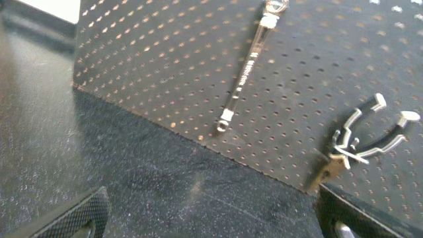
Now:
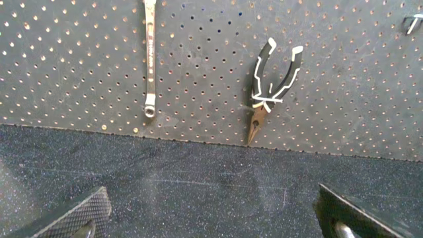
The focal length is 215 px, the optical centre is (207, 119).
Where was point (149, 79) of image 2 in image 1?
[233, 96]
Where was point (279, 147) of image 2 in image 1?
hidden
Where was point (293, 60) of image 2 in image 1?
[401, 125]
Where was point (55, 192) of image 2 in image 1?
[121, 173]
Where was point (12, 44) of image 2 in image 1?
[127, 31]
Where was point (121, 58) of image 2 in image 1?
[214, 68]
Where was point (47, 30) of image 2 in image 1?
[160, 26]
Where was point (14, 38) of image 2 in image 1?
[130, 27]
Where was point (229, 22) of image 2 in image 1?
[336, 65]
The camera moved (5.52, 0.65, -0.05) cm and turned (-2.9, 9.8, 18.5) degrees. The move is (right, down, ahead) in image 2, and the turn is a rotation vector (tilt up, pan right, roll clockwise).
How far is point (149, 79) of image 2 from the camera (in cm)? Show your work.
Match in image 1: (233, 96)
Lens distortion: small
With the camera's turn undone = (233, 96) rotated by (2.9, -9.8, -18.5) degrees = (186, 84)
Disparity in x = 186 - 149 = 37 px
Pixels from centre = 186 - 207 = -21 px
Depth = (focal length * move right - pixels from centre * move ahead) / disparity = (215 * 5.52 - (-21) * (-0.05)) / 37 = (1186.8 - 1.05) / 37 = 1185.75 / 37 = 32.0 cm
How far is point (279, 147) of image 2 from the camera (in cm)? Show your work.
Match in image 1: hidden, so can't triangulate
Depth by eye ~ 38.6 cm
